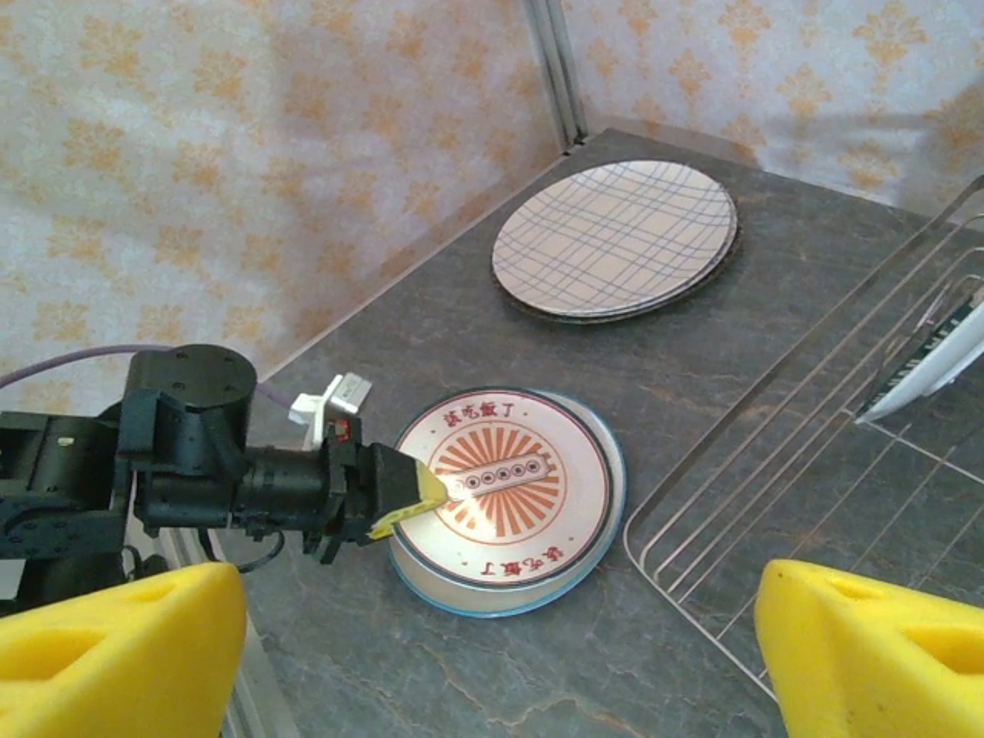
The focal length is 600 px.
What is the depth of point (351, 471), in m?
0.415
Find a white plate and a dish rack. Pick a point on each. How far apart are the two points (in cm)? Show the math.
White plate: pixel (620, 237), depth ≈ 64.1 cm
Dish rack: pixel (787, 480), depth ≈ 44.2 cm
Difference in the image plane ≈ 23.7 cm
Depth difference = 64.1 − 44.2 = 19.9 cm
Distance = √(difference in the image plane² + depth difference²) = √(23.7² + 19.9²) = 30.9 cm
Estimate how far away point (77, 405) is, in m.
0.682
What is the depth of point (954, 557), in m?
0.377
